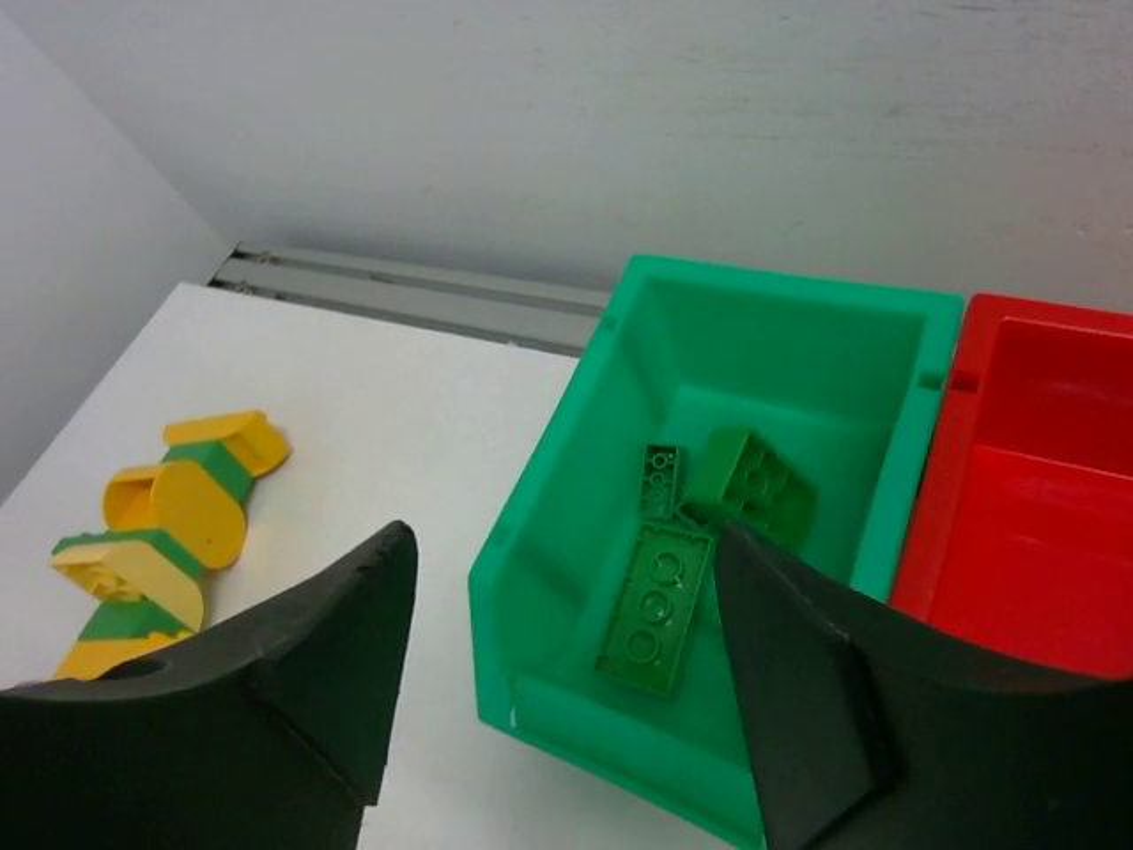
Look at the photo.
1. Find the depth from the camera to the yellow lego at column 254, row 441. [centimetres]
37.0 centimetres
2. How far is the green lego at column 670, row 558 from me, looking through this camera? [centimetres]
28.1 centimetres
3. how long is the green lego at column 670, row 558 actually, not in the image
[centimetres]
6.4 centimetres
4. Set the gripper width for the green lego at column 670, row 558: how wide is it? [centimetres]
3.0 centimetres
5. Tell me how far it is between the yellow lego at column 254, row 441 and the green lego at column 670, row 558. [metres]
0.232 metres
